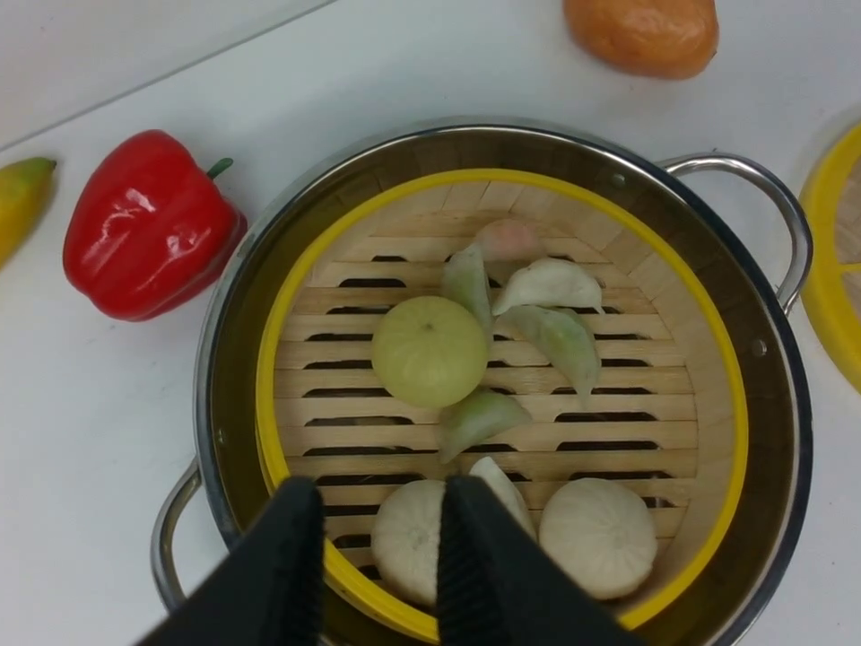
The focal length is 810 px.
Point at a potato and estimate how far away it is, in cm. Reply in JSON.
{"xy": [652, 37], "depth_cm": 45.3}
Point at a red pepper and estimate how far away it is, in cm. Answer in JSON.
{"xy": [158, 227], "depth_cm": 38.4}
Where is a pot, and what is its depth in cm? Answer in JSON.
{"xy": [708, 615], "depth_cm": 34.6}
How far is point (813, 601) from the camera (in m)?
0.43
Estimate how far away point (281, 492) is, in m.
0.11
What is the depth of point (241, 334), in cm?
36.8
